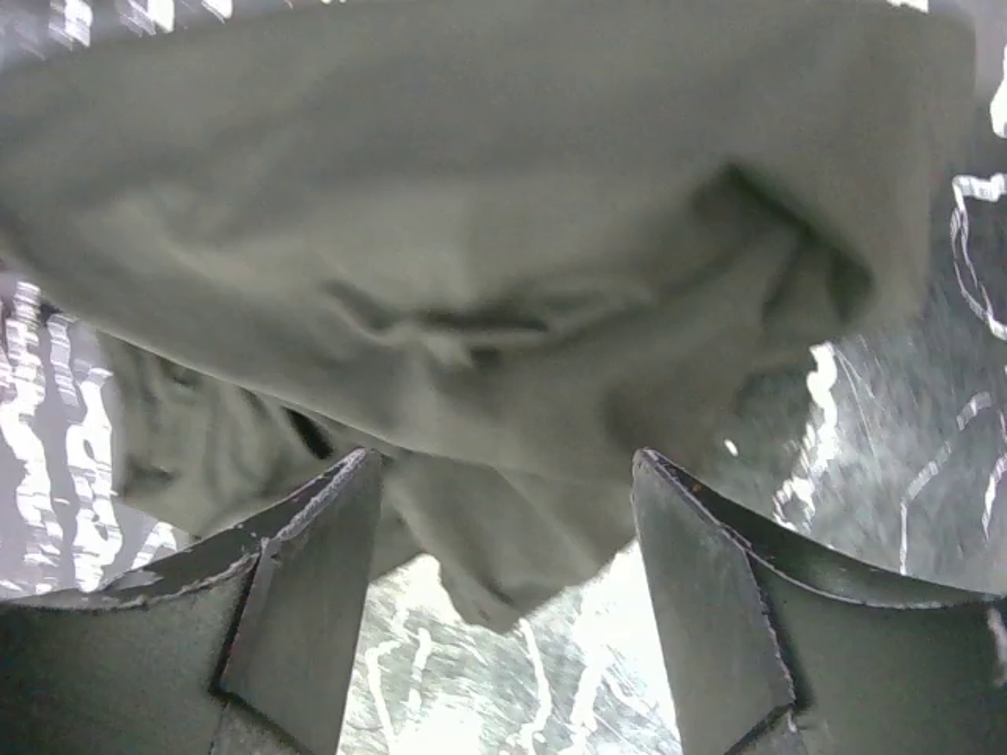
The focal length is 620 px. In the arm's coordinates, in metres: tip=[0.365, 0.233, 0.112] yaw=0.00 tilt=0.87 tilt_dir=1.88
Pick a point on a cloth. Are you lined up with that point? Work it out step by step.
Cloth: pixel (505, 243)
Spot straight below the gripper: (557, 437)
Error right in the image ≈ -0.018 m
Error up in the image ≈ 0.062 m
Image right, in the arm's axes = (cos(yaw), sin(yaw)) = (cos(0.00), sin(0.00)) = (1.000, 0.000)
Image up, in the arm's axes = (-sin(yaw), cos(yaw)) = (0.000, 1.000)
Move = error right · image right + error up · image up = -0.018 · (1.000, 0.000) + 0.062 · (0.000, 1.000) = (-0.018, 0.062) m
Target = tip + move = (0.365, 0.233) + (-0.018, 0.062) = (0.347, 0.295) m
Length of the move = √((-0.018)² + 0.062²) = 0.065 m
Lined up (within 0.02 m)? 0.065 ≥ 0.02, so no
